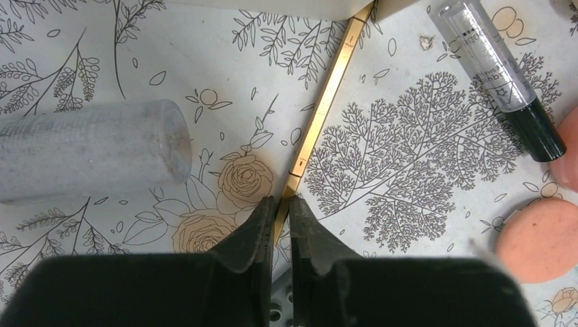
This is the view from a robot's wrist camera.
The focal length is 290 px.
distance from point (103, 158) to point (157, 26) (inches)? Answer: 2.4in
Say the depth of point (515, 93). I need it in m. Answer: 0.129m
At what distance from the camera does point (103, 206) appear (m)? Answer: 0.145m
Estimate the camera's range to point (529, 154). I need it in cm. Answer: 15.2cm
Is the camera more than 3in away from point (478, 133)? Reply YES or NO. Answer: YES
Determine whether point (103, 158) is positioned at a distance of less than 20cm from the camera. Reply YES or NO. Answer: YES
